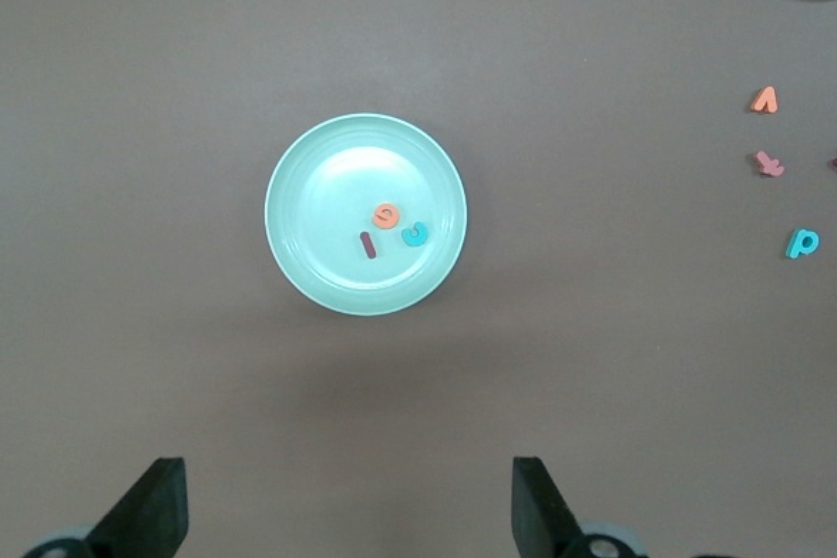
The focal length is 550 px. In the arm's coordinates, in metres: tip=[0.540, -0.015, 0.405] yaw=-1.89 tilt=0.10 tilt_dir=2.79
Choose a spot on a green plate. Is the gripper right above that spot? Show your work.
Green plate: pixel (355, 165)
Spot straight below the gripper: (377, 248)
Error right in the image ≈ -0.020 m
Error up in the image ≈ 0.083 m
Image right, in the arm's axes = (cos(yaw), sin(yaw)) = (cos(-1.89), sin(-1.89)) = (-0.314, -0.949)
Image up, in the arm's axes = (-sin(yaw), cos(yaw)) = (0.949, -0.314)
Move = error right * image right + error up * image up = -0.020 * (-0.314, -0.949) + 0.083 * (0.949, -0.314) = (0.085, -0.007) m
New position = tip + move = (0.540, -0.015) + (0.085, -0.007) = (0.625, -0.022) m
Distance to move = sqrt(0.085^2 + (-0.007)^2) = 0.085 m
Lined up (within 0.02 m)? 0.085 >= 0.02, so no
